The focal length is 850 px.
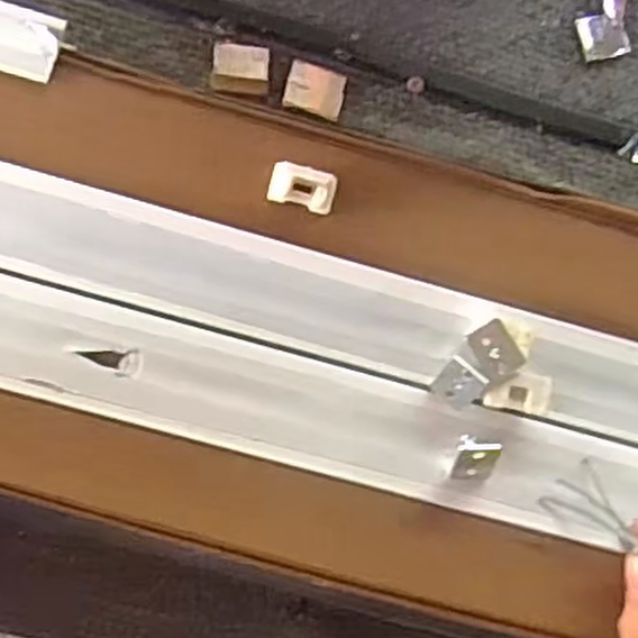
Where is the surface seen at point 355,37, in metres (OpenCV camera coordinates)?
(0.015, -0.117, 0.357)

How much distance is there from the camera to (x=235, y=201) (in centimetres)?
32.4

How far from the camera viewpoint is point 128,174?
320 millimetres

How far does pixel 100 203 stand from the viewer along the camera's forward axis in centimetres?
31.8

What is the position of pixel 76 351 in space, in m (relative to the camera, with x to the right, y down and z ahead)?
(-0.090, 0.012, 0.310)

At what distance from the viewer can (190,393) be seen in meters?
0.318

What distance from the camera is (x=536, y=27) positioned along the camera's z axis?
0.367 m

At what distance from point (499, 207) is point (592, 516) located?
4.96 inches

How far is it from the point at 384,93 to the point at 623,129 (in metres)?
0.104

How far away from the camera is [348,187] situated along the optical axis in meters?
0.329

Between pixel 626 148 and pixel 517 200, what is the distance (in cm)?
6.4

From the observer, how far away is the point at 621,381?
0.334m

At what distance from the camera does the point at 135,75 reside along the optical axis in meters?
0.326

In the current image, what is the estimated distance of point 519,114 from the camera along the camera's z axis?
1.201 feet

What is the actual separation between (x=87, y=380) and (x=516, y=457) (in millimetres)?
167

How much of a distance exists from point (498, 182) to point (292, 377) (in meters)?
0.115

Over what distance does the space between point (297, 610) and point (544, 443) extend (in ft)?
0.385

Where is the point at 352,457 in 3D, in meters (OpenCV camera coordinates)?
(0.013, 0.054, 0.325)
